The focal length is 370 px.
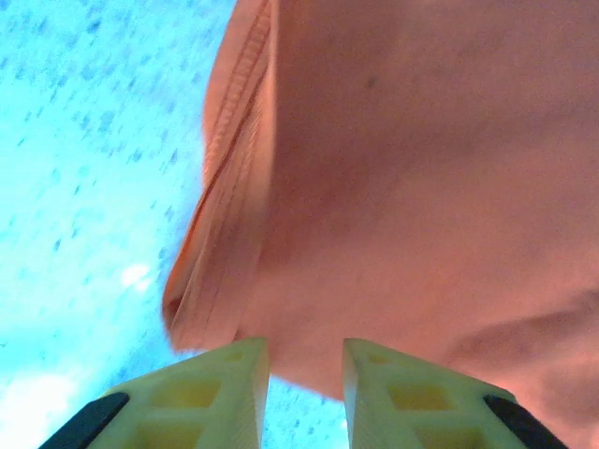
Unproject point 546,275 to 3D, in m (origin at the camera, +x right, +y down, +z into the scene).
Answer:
(0.113, 0.024, 0.165)

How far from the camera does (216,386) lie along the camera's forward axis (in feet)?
0.227

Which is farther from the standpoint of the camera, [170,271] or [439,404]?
[170,271]

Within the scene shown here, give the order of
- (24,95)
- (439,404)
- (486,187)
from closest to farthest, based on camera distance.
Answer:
(439,404) → (24,95) → (486,187)

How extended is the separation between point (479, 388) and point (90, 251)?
0.465 feet

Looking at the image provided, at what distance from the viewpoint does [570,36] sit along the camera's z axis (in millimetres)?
141

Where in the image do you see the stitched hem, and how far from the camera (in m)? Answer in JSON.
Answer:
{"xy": [220, 233], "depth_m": 0.137}

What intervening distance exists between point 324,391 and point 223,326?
58 millimetres

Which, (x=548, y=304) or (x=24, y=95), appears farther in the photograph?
(x=548, y=304)

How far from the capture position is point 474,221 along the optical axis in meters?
0.155

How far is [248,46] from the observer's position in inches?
5.17

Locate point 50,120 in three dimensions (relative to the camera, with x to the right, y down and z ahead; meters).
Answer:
(-0.091, -0.038, 0.131)

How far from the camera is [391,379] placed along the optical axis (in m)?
0.069

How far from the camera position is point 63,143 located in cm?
13.4

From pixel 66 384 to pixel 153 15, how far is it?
155 millimetres

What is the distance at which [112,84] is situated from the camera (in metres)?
0.130

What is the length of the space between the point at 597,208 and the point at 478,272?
6.0cm

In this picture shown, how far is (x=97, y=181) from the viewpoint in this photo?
13.8 cm
